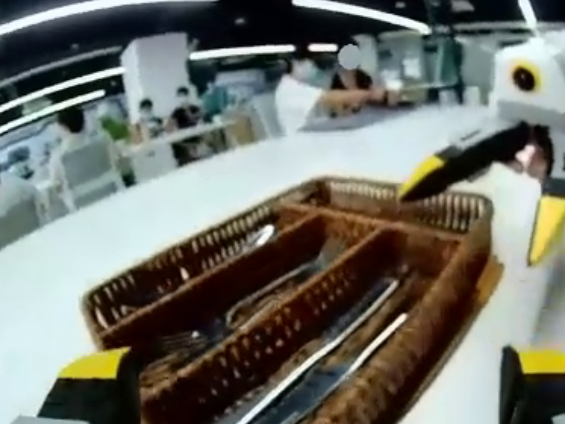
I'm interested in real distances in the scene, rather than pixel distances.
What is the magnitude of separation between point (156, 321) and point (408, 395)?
0.191 m

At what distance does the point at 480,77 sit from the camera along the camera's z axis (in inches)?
157.92

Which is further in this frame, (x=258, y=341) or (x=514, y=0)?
(x=514, y=0)

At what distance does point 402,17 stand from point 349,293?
5053 mm

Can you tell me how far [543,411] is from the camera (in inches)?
1.78

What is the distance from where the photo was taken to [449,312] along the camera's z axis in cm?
20.1

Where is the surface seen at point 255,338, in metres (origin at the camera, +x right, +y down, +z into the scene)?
(-0.018, 0.080, 0.193)

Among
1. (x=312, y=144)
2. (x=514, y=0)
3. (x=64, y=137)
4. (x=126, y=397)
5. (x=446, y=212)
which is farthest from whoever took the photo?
(x=514, y=0)

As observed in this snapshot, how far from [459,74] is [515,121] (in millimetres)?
1685

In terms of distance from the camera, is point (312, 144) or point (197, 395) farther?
point (312, 144)

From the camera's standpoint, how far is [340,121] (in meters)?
1.390

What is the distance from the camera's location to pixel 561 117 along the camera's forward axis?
0.164 m

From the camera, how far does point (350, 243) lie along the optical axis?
319 mm

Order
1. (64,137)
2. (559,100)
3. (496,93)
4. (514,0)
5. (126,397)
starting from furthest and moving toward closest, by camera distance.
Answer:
(514,0) > (64,137) > (496,93) > (559,100) > (126,397)

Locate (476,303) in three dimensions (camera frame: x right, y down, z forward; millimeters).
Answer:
(155, 74, 216)

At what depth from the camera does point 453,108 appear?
56.51 inches

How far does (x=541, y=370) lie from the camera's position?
63 mm

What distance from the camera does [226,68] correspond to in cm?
397.3

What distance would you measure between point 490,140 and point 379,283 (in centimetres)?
15.8

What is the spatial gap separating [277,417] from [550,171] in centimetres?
25.9

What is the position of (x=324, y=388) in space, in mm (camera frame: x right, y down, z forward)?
(26, 112, 180)

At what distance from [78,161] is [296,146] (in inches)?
65.31

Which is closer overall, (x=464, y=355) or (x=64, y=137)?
(x=464, y=355)
